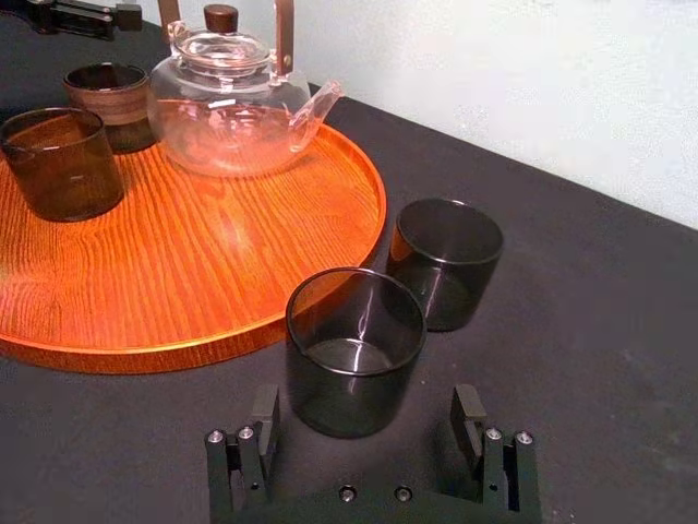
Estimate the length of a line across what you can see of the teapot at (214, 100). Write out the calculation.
Real size ≈ 13.0 cm
Endpoints: (153, 131), (292, 62)
Apparent size = √((292 - 153)² + (131 - 62)²) = 155 px
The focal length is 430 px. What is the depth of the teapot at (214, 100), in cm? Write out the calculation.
Distance = focal length · real size / apparent size = 430 · 13.0 / 155 = 36.1 cm
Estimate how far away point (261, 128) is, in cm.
34.8
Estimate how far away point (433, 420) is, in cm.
22.4
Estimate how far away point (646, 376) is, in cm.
25.7
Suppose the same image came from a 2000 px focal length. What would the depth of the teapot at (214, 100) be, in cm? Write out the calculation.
Distance = focal length · real size / apparent size = 2000 · 13.0 / 155 = 167.7 cm
